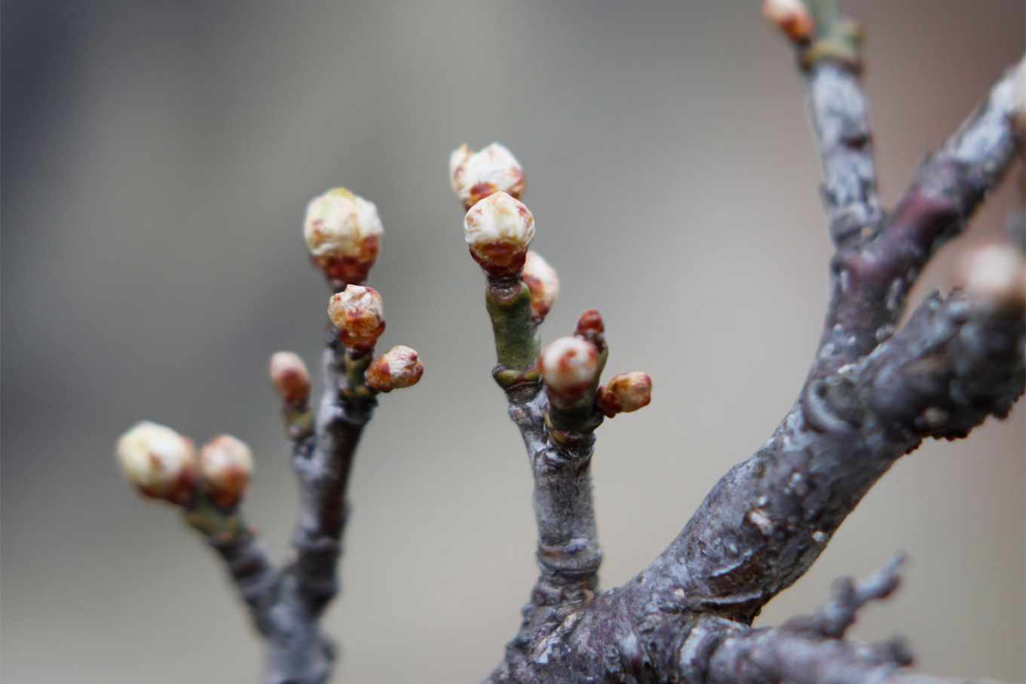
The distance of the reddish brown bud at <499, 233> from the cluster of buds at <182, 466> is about 3 cm.
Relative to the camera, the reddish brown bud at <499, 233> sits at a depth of 6 cm.
